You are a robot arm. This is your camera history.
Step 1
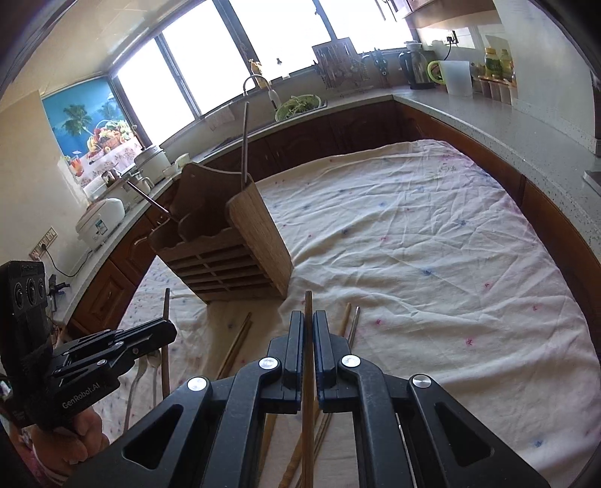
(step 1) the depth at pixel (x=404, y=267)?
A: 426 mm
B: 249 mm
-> B
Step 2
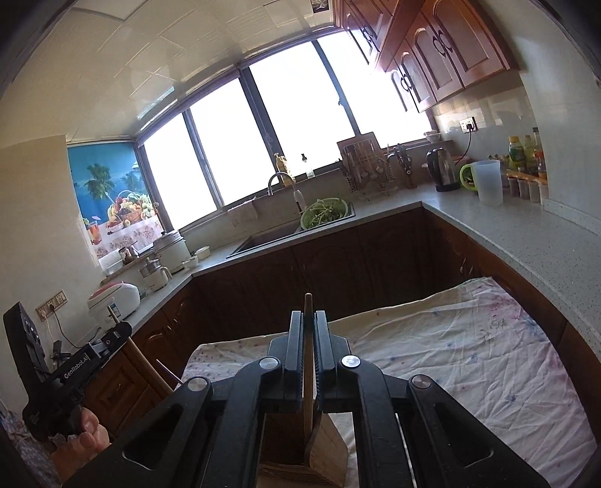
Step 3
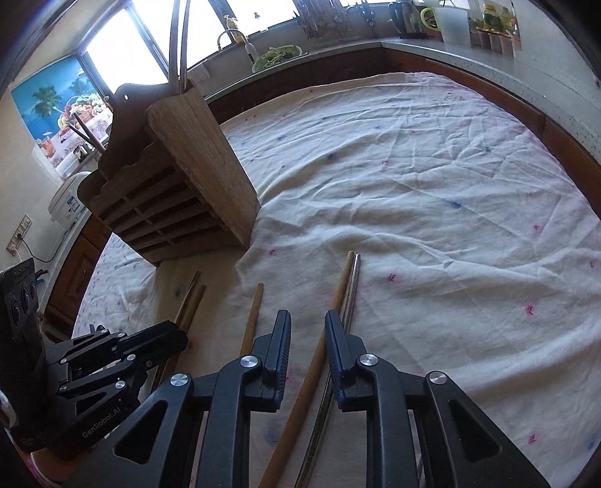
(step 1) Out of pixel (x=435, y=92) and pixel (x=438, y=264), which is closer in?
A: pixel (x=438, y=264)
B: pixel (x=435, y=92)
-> A
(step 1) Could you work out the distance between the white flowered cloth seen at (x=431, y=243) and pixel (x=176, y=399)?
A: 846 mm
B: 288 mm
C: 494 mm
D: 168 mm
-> B
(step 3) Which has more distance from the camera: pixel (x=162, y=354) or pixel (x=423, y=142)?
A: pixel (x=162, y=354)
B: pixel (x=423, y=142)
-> B
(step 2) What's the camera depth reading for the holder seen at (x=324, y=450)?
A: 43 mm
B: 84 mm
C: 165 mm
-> C
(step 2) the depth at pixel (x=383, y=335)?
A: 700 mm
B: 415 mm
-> B
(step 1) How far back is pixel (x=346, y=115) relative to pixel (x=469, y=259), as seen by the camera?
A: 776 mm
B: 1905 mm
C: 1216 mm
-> A
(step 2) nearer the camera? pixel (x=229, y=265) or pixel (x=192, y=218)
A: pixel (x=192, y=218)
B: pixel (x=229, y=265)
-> B
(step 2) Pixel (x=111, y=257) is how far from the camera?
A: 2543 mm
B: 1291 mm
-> B
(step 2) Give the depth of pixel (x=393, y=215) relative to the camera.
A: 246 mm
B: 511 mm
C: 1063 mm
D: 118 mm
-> C
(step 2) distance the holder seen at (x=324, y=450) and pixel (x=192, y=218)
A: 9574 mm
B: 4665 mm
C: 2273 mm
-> C
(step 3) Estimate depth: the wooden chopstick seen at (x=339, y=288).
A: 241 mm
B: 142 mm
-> B
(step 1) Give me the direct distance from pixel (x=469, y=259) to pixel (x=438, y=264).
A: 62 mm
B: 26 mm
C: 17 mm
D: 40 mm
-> D
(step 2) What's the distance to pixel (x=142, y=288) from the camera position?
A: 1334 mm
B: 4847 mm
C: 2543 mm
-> A
